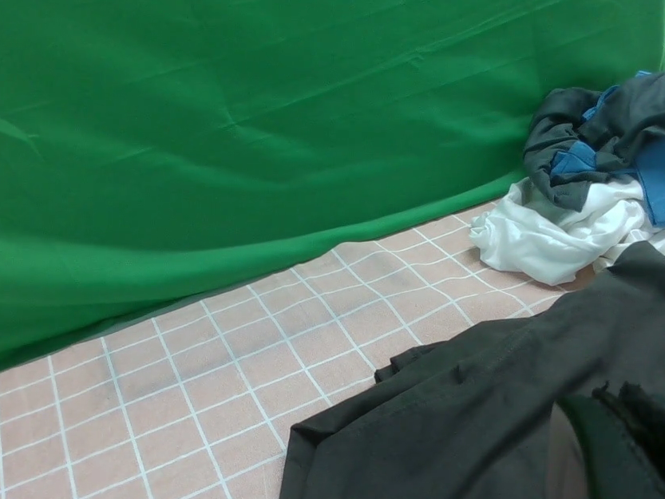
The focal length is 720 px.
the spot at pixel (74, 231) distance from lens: 638 mm
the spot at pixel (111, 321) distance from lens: 684 mm
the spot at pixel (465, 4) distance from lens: 714 mm
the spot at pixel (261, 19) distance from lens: 632 mm
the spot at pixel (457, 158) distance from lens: 775 mm
